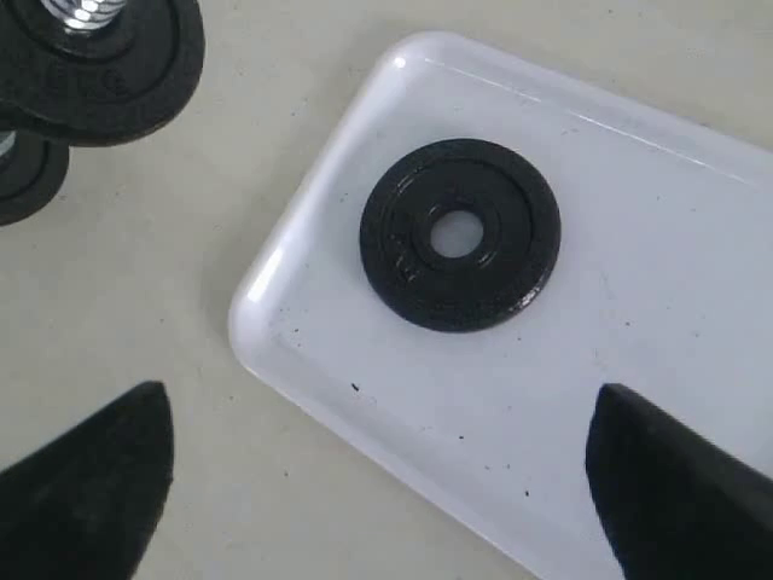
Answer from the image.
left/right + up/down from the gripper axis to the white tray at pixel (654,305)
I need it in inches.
Go 4.6in to the right and 1.3in down.
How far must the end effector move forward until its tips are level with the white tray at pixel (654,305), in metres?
0.131m ahead.
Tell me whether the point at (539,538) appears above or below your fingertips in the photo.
The point at (539,538) appears below the fingertips in the photo.
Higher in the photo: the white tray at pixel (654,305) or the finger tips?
In the photo, the white tray at pixel (654,305) appears higher than the finger tips.
